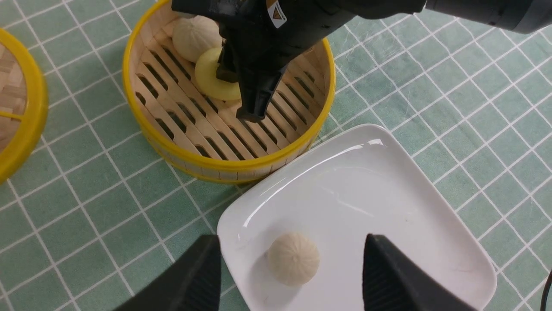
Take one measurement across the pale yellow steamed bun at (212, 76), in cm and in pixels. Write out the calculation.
Actual span ≈ 5.6 cm
Edges: (202, 54), (224, 100)
Span in the image = sqrt((224 - 202)^2 + (100 - 54)^2) = 51 px
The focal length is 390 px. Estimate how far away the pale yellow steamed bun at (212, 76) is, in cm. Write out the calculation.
Distance = focal length * actual span / span in the image = 390 * 5.6 / 51 = 42.8 cm
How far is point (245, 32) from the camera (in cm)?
29.9
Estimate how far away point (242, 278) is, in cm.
39.1
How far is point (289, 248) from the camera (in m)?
0.38
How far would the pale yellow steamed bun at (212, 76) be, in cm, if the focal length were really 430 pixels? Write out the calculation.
Distance = focal length * actual span / span in the image = 430 * 5.6 / 51 = 47.2 cm
